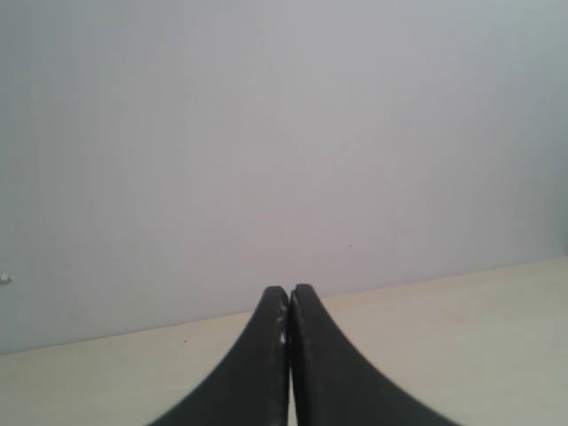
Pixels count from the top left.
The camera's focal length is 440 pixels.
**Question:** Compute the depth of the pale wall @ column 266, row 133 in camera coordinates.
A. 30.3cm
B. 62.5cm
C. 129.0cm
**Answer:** B

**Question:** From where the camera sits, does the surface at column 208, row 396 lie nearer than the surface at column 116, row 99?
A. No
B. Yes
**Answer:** B

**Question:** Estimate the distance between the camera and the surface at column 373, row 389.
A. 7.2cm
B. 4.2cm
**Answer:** A

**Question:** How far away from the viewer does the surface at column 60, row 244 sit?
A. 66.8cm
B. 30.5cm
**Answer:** A

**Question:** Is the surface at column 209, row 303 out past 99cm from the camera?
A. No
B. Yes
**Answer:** A

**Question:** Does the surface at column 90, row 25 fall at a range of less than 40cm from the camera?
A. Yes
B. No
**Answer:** B

